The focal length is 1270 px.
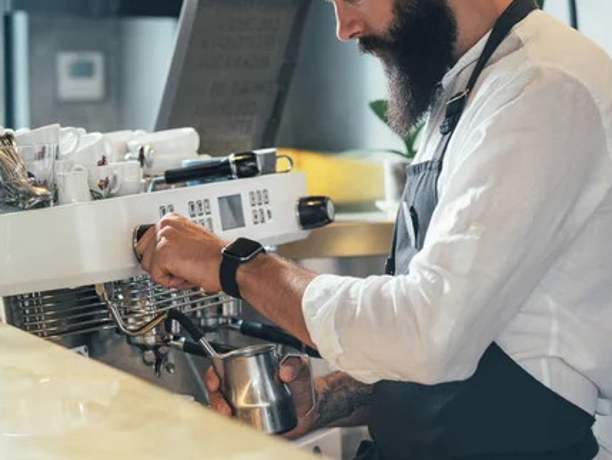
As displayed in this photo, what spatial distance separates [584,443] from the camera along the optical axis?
67.3 inches

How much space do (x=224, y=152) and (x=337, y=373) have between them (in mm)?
1232

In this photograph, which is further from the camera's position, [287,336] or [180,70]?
[180,70]

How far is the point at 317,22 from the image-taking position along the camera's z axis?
3831 millimetres

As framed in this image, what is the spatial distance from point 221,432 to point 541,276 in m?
0.83

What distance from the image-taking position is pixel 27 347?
1.21 metres

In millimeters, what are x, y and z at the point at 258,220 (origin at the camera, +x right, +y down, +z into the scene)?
(-72, -14, 1924)

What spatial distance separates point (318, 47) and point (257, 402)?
2.24 metres

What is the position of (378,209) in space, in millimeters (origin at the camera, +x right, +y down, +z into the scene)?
(199, -57, 3472)

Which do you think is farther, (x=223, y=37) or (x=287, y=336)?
(x=223, y=37)

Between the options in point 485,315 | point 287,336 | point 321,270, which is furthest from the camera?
point 321,270

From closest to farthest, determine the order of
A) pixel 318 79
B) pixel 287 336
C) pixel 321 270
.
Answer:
pixel 287 336 < pixel 321 270 < pixel 318 79

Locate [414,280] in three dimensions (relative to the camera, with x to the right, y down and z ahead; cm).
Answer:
(13, 6, 152)

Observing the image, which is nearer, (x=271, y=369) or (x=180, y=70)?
(x=271, y=369)

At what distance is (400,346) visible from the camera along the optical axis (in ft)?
5.03

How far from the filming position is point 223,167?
1.88 meters

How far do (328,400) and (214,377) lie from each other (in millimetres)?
279

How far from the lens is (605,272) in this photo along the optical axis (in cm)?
163

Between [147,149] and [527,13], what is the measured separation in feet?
2.06

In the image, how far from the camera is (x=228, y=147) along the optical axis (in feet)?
10.5

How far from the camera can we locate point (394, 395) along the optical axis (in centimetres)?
173

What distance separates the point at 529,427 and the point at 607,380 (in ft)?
0.39

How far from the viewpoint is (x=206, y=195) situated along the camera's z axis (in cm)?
185
